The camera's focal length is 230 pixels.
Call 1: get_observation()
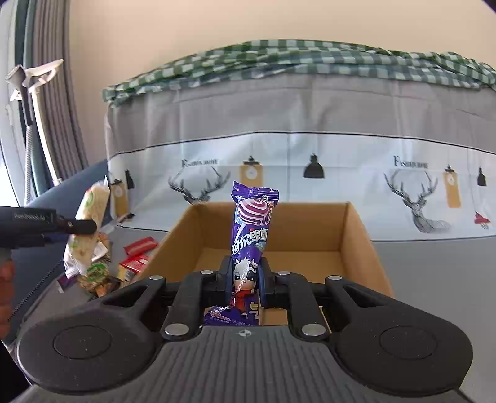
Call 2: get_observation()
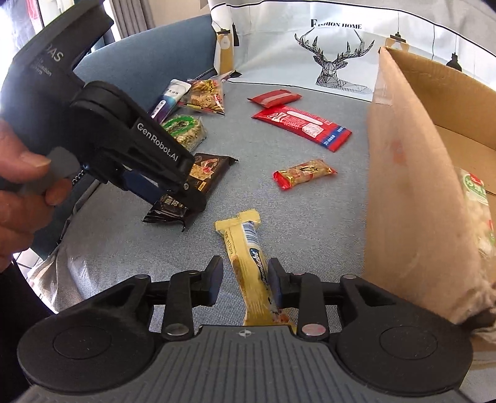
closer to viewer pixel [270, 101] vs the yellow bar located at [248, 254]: yellow bar located at [248, 254]
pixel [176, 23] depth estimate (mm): 367
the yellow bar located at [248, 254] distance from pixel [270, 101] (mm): 296
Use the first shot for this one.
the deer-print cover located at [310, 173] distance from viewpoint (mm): 588
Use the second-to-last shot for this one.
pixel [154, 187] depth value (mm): 670
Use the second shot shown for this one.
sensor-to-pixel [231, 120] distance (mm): 343
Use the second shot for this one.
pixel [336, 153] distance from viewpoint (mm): 273
